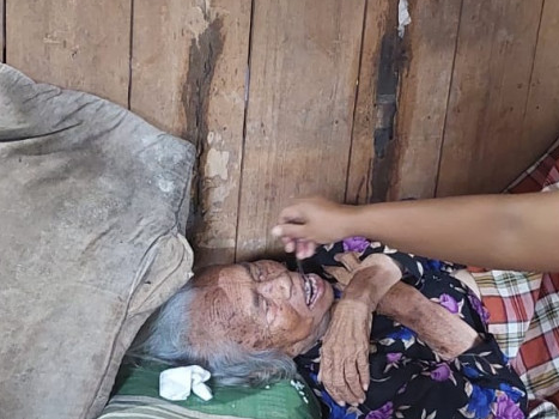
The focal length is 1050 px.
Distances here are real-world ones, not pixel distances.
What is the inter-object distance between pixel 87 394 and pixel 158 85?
0.65 meters

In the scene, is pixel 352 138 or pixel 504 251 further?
pixel 352 138

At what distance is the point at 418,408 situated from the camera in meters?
2.18

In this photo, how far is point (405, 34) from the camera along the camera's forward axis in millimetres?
2349

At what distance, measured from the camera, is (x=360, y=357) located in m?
2.18

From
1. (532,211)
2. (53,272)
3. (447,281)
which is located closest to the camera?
(532,211)

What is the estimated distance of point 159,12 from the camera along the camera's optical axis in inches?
85.3

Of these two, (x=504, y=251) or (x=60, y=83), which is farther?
(x=60, y=83)

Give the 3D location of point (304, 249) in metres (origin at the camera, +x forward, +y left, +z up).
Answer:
(1.66, -0.04, -0.06)

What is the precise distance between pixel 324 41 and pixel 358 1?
0.11m

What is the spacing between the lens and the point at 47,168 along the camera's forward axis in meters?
2.02

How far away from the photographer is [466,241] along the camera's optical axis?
1536mm

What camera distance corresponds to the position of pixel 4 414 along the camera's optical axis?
1883 mm

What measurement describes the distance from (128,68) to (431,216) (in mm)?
864

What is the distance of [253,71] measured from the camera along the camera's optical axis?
2.26m

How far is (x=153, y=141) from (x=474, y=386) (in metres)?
0.84

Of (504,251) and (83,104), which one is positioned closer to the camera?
(504,251)

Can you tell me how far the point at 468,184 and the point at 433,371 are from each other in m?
0.55

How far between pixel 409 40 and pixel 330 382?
78cm

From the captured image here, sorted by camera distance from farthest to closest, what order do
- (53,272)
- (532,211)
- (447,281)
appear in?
(447,281) → (53,272) → (532,211)

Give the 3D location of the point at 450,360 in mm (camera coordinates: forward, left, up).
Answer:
(2253, -372, -331)

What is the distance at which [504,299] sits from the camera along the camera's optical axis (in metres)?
2.32

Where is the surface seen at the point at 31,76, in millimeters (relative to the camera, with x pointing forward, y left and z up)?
(2138, 466, 254)
